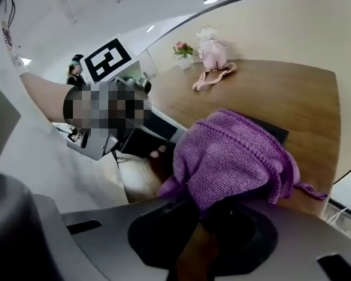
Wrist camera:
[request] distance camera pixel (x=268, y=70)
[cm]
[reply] 23.8 centimeters.
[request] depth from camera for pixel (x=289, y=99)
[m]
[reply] 0.141 meters.
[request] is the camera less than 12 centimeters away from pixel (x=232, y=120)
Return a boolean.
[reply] True
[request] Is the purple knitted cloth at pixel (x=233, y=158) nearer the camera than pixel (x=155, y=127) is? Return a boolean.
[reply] True
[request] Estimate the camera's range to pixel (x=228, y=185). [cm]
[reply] 7.4 centimeters.
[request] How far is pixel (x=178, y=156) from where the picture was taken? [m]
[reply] 0.109 meters.
